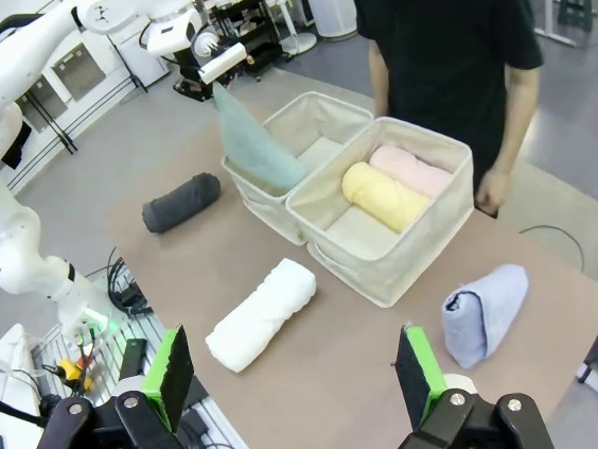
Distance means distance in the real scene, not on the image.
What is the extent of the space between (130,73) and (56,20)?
12.442 feet

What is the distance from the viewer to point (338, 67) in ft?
9.44

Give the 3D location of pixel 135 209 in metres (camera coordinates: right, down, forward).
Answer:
(-0.471, -0.044, 1.042)

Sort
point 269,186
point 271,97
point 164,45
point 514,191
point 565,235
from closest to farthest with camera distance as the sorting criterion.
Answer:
point 164,45, point 269,186, point 565,235, point 514,191, point 271,97

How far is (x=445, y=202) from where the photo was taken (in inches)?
23.23

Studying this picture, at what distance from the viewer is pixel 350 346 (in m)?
0.62

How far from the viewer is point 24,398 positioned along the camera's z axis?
82.5cm

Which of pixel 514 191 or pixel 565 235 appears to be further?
pixel 514 191

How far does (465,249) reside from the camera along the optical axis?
657 millimetres

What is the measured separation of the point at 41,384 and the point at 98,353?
24.2 centimetres

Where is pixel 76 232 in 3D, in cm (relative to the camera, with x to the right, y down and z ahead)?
(-174.2, 5.9, 268.5)

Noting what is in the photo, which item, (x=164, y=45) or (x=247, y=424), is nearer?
(x=164, y=45)

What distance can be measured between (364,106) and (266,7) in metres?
1.34

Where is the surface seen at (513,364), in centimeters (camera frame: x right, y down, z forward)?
(33.7, 21.5, 50.9)

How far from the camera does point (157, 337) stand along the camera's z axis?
3.024 ft

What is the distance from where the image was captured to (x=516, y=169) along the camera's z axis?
1.78m

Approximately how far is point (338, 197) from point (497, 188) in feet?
1.21

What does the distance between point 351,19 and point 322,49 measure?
401 mm

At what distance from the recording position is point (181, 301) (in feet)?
2.57

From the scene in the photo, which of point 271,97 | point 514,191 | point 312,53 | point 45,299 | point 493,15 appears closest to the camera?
point 493,15

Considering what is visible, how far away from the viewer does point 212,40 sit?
514mm

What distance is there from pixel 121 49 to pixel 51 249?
2.19 meters
